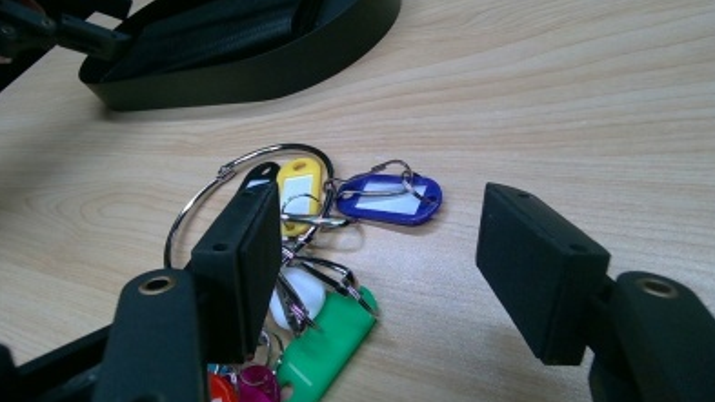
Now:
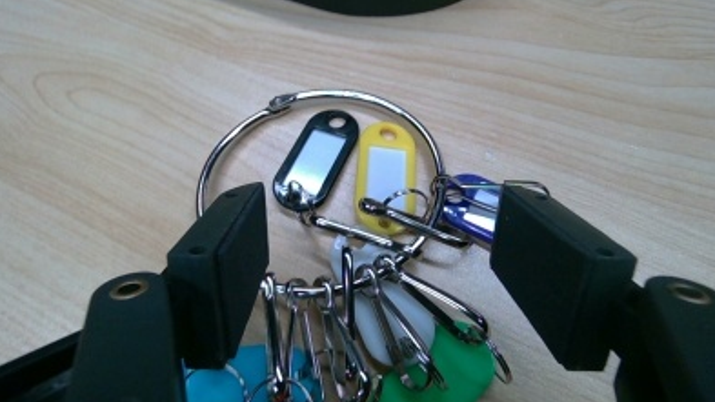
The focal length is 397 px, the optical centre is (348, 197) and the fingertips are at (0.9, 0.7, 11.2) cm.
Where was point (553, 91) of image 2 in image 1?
[431, 95]
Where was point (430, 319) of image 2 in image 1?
[322, 287]
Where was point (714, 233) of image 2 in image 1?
[571, 155]
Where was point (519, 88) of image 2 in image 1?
[403, 102]
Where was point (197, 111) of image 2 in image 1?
[177, 195]
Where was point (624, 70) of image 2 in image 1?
[489, 59]
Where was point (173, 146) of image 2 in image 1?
[159, 222]
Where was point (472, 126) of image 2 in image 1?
[365, 141]
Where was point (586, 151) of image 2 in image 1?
[458, 129]
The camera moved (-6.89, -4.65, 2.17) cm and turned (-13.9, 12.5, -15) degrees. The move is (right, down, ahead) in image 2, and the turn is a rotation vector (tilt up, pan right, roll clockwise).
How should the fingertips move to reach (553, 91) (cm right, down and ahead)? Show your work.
Same point in image 1: (431, 95)
Lens distortion: small
With the camera's turn undone = (431, 95) rotated by (13.9, -12.5, 15) degrees = (385, 5)
Shift in x = 385 - 553 = -168 px
Pixels from centre = 385 - 348 = 37 px
Depth = (focal length * move right - pixels from centre * move ahead) / shift = (397 * (-6.89) - 37 * 2.17) / (-168) = (-2735.33 - 80.29) / (-168) = -2815.62 / (-168) = 16.8 cm
Right of the camera = (x - centre x) * depth / focal length = (553 - 348) * 16.8 / 397 = 8.7 cm
Down from the camera = (y - centre y) * depth / focal length = (91 - 197) * 16.8 / 397 = -4.5 cm
Offset = (right, down, depth) - fingertips = (8.7, -4.5, 16.8) - (0.9, 0.7, 11.2) = (7.8, -5.2, 5.6) cm
Would closing now pinch that exact spot? no
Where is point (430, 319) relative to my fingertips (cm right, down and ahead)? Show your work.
Same point in image 1: (322, 287)
Lens distortion: small
With the camera's turn undone = (322, 287) rotated by (13.9, -12.5, 15) degrees = (224, 170)
Shift in x = 224 - 430 = -206 px
Pixels from centre = 224 - 348 = -124 px
Depth = (focal length * move right - pixels from centre * move ahead) / shift = (397 * (-6.89) - (-124) * 2.17) / (-206) = (-2735.33 - (-269.08)) / (-206) = -2466.25 / (-206) = 12.0 cm
Right of the camera = (x - centre x) * depth / focal length = (430 - 348) * 12.0 / 397 = 2.5 cm
Down from the camera = (y - centre y) * depth / focal length = (319 - 197) * 12.0 / 397 = 3.7 cm
Offset = (right, down, depth) - fingertips = (2.5, 3.7, 12.0) - (0.9, 0.7, 11.2) = (1.6, 3.0, 0.8) cm
Would closing now pinch that exact spot? no
